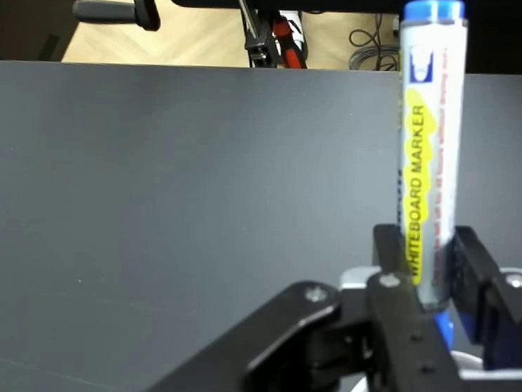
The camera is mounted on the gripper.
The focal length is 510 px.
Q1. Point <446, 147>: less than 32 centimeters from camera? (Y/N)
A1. Y.

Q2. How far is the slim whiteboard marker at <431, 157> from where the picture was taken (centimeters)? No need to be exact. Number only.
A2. 14

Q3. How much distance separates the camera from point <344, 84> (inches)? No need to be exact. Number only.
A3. 18

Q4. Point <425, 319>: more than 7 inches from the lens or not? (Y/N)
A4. N.

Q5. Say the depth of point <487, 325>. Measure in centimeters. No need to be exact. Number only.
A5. 13

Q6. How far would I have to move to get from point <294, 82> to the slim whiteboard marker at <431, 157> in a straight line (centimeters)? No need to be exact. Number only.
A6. 35

